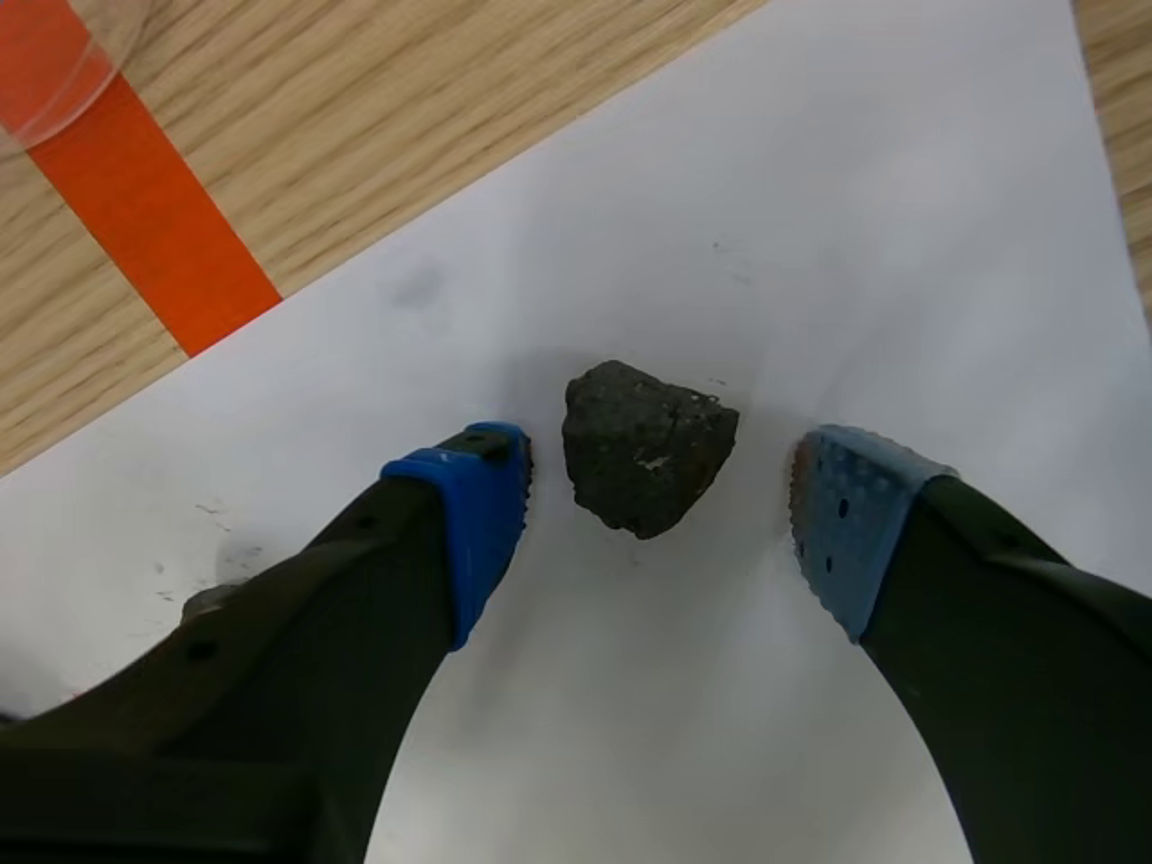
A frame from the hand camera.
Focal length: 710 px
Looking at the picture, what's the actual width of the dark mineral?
It measures about 0.024 m.
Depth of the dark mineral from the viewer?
0.098 m.
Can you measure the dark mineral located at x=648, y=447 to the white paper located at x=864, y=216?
Best guess: 0.045 m.
